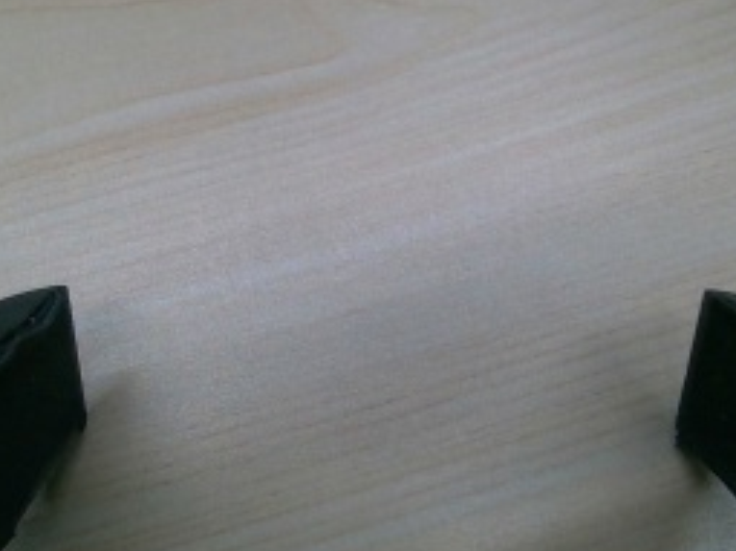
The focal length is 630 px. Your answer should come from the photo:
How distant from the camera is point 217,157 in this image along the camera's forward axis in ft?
0.39

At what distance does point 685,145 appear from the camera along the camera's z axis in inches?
4.93

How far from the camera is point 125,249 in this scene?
0.358 ft

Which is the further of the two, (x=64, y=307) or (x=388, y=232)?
(x=388, y=232)

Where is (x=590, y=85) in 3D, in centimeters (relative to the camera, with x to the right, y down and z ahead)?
(4.5, -3.9, 13.1)

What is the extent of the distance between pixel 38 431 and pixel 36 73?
8.6 cm

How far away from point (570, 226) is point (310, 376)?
54 mm

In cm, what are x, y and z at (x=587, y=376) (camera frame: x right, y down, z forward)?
(3.5, 1.6, 10.3)

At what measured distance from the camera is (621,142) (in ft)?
0.41

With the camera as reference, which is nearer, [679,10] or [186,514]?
[186,514]

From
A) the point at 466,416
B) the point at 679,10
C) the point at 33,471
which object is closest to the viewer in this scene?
the point at 33,471

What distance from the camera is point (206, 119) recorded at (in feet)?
0.40

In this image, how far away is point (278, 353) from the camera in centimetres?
10.2

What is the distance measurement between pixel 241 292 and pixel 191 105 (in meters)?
0.04

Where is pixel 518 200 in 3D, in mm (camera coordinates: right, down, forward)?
(27, -14, 118)

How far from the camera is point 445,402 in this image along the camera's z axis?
10.0 centimetres

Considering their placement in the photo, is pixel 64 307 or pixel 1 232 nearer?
pixel 64 307

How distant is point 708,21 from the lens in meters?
0.14

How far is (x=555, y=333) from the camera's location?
0.11m

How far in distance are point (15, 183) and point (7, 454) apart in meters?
0.07

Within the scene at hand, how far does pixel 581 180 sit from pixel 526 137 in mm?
13

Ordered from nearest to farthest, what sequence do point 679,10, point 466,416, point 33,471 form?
point 33,471 < point 466,416 < point 679,10

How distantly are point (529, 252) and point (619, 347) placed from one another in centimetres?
2.2
